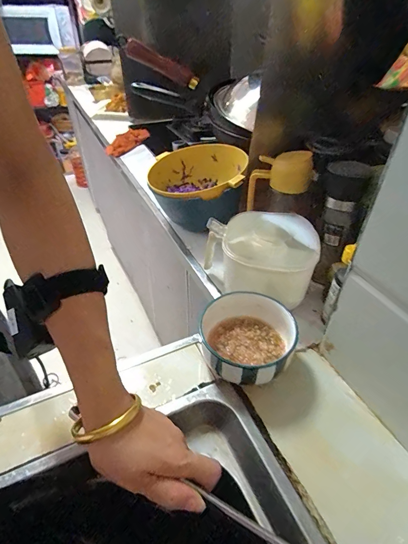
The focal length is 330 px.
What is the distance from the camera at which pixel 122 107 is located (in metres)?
1.286

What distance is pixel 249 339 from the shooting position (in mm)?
437

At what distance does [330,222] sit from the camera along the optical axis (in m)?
0.496

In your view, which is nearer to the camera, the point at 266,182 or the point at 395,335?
the point at 395,335

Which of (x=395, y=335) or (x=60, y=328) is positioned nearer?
(x=60, y=328)

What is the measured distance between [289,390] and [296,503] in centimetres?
11.9

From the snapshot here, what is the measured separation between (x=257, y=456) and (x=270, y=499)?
38 millimetres

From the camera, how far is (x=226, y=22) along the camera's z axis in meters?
0.982

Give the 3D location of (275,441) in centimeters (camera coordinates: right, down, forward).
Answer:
(7.8, 18.5, 35.9)

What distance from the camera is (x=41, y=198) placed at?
0.280 meters

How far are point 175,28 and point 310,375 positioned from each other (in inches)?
51.83

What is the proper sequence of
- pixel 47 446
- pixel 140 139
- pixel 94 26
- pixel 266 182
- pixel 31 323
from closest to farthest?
pixel 31 323 → pixel 47 446 → pixel 266 182 → pixel 140 139 → pixel 94 26

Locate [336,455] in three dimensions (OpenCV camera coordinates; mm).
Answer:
(142, 196, 352)

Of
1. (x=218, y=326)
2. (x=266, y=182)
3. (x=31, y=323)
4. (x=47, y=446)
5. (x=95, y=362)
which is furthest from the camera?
(x=266, y=182)

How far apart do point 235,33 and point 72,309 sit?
1011 millimetres

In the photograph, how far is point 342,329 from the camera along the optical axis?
1.279ft

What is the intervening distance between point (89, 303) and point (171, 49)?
1.344 metres

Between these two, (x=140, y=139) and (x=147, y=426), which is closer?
(x=147, y=426)

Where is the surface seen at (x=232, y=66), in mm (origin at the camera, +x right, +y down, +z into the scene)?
(89, -641, 1030)

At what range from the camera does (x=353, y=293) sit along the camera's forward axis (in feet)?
1.191

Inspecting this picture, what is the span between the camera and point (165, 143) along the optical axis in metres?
1.146

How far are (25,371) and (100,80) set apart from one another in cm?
153.0

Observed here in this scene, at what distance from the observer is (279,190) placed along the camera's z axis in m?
0.544
